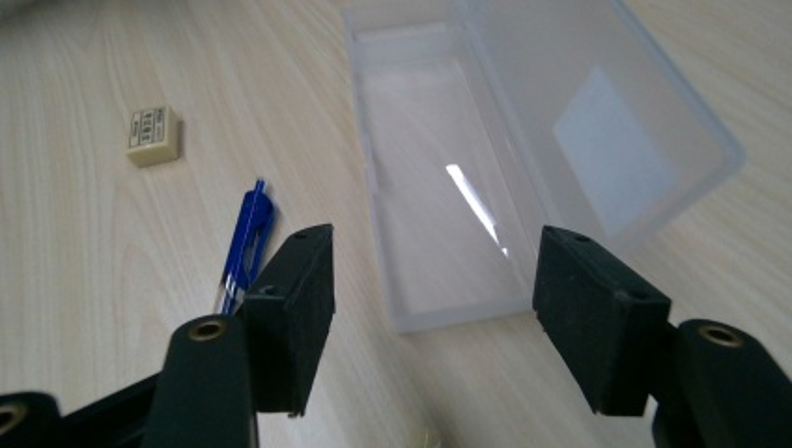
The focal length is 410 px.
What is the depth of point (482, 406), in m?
0.15
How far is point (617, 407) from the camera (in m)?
0.07
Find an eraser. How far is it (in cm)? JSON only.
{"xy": [152, 150], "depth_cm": 21.2}
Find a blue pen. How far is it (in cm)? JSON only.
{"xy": [256, 210], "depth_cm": 19.0}
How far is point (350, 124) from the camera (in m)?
0.23
